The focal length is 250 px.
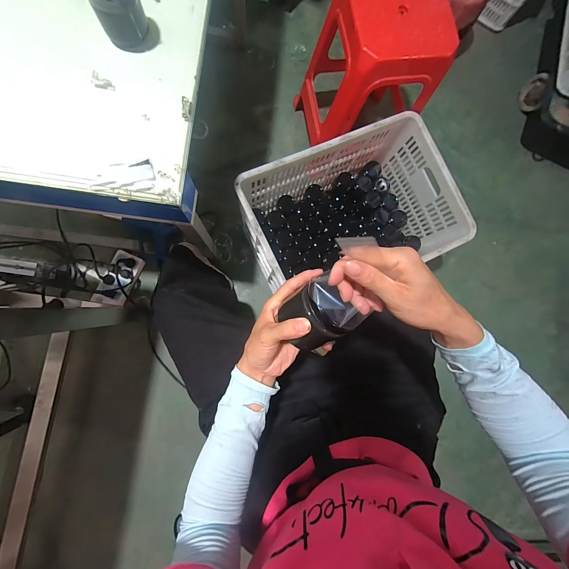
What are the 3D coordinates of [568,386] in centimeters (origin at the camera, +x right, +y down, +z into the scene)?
(117.2, 42.3, 104.9)

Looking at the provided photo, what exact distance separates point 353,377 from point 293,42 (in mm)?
1292

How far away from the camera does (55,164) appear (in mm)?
377

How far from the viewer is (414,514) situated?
0.710 feet

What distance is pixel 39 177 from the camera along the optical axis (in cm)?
37.1

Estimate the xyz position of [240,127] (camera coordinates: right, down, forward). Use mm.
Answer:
(-175, -618, 1003)

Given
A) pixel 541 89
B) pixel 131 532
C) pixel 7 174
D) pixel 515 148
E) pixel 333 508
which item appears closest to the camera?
pixel 333 508

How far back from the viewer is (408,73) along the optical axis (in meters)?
0.688

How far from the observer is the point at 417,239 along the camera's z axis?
0.935m

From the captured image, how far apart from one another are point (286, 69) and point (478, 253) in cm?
110.6

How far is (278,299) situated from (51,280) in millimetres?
888

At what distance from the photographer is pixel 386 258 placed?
0.225 metres

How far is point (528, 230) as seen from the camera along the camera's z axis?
1.083 m

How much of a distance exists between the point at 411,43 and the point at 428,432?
88.0cm

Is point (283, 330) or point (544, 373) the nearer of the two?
point (283, 330)

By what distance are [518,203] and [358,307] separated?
55.44 inches

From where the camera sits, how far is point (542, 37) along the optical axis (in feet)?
3.748

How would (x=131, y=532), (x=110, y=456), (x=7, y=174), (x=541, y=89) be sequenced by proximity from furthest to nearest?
(x=541, y=89) > (x=110, y=456) > (x=131, y=532) > (x=7, y=174)

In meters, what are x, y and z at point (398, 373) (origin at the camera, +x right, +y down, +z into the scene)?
(0.206, 0.161, 0.457)

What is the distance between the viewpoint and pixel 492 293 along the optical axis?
1094mm

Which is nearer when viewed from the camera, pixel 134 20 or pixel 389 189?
pixel 134 20

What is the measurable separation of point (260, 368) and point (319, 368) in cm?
19.8

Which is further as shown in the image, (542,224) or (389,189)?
(542,224)
